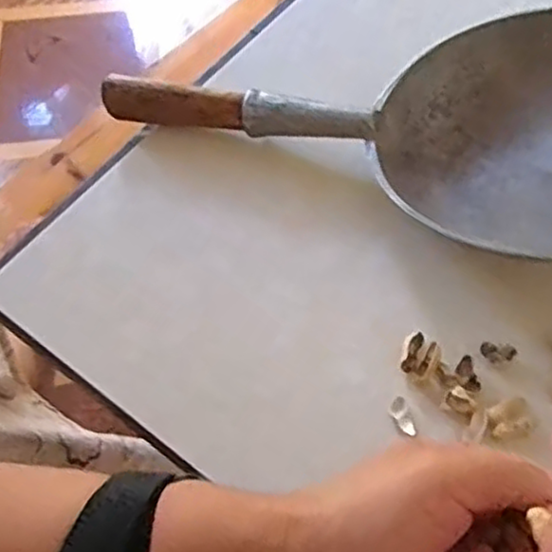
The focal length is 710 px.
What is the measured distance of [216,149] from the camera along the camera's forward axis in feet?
1.55

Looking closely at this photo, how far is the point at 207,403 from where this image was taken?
41.7cm

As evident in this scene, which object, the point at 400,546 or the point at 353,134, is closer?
the point at 400,546

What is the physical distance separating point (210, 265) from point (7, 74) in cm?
111.3

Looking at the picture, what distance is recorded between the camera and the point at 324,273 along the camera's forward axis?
0.44m

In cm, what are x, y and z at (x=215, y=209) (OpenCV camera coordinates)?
(-3.8, -4.3, 46.0)

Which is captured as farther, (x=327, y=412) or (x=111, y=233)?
(x=111, y=233)

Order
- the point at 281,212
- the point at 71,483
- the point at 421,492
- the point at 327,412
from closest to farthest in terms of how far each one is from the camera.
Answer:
the point at 421,492 → the point at 71,483 → the point at 327,412 → the point at 281,212

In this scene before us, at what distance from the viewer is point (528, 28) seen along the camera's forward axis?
1.491ft

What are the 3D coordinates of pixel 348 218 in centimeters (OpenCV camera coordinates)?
(4.7, -3.7, 44.7)

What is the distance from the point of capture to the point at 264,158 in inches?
18.39

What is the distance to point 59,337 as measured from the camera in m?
0.44

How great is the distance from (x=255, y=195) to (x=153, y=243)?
7.1cm

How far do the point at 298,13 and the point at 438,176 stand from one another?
0.17m

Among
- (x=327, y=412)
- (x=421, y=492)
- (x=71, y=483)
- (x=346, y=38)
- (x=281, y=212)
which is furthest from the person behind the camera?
(x=346, y=38)

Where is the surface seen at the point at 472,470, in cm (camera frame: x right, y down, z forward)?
(6.9, 6.8, 24.4)

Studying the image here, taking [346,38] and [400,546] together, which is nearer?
[400,546]

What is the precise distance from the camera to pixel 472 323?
0.41 m

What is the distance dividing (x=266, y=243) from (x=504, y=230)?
0.15 meters

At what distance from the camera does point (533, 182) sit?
44.3 centimetres

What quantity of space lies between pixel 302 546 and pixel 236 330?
0.20 metres

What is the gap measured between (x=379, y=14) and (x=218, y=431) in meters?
0.33

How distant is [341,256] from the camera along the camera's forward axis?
43.9 centimetres
